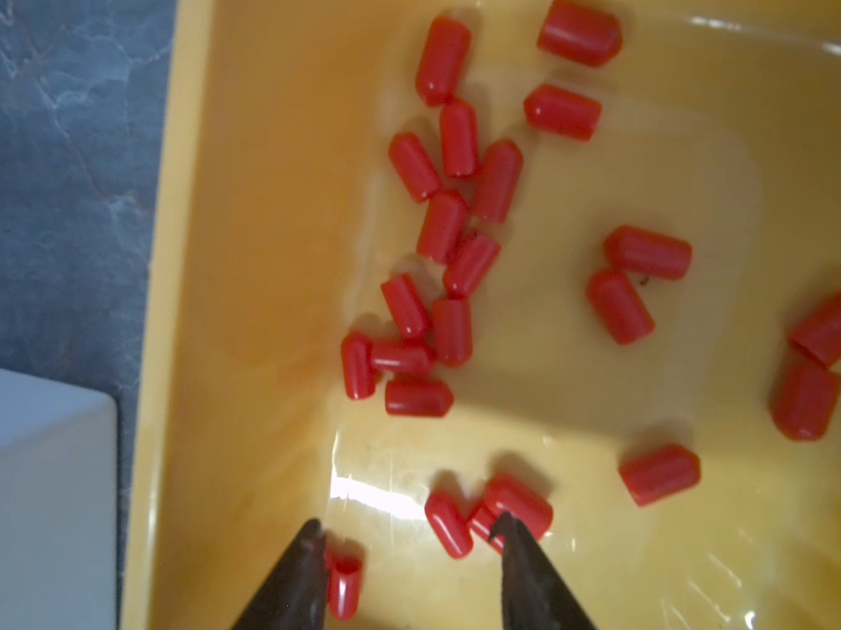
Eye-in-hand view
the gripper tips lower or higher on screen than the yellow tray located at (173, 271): lower
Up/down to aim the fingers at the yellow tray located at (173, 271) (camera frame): up
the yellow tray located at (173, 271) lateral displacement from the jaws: left: 38 millimetres
